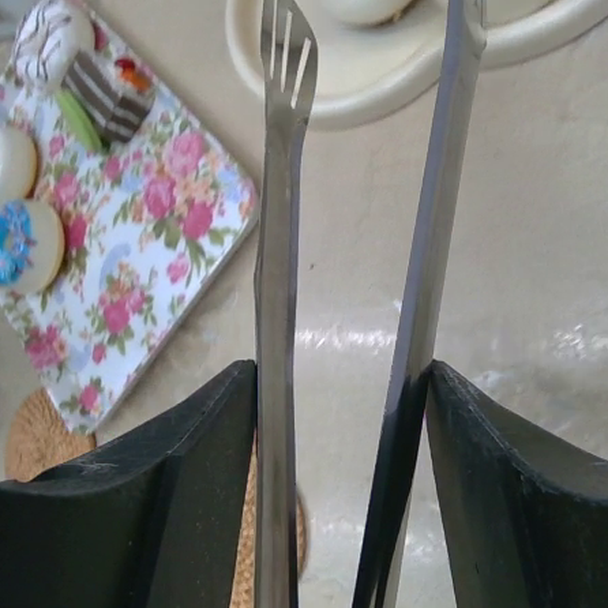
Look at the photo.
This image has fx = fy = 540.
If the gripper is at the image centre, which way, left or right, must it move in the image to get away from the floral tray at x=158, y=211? right
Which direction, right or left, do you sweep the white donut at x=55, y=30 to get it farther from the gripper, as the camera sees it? left
